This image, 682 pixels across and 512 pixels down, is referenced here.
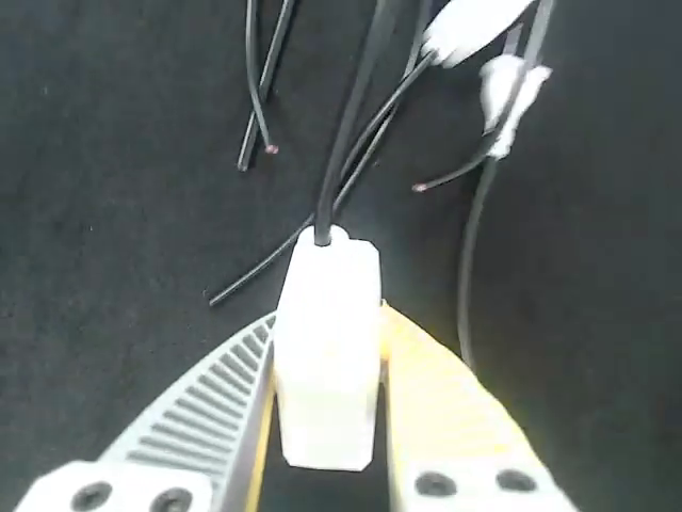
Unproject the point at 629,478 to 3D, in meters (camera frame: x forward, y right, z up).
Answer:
(0.255, 0.158, -0.121)

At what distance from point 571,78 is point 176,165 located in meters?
0.190

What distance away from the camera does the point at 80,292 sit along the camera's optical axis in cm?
17.8

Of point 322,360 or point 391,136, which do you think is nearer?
point 322,360

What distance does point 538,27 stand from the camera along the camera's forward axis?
22.9cm

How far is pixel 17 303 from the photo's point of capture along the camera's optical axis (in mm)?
172

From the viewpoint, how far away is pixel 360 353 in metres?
0.109

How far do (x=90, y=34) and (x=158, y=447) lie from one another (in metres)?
0.157

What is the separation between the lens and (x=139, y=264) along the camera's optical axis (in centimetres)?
18.3

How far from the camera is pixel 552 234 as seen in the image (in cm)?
23.6

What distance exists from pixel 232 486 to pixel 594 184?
0.761 ft

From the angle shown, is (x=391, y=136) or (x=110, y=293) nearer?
(x=110, y=293)

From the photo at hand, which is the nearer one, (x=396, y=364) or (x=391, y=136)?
(x=396, y=364)

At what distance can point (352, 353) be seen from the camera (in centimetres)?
10.8

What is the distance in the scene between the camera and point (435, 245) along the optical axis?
0.718 ft

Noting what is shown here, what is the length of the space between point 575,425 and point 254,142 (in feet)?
0.680

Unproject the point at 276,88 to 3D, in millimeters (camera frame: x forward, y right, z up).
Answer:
(196, -21, 65)
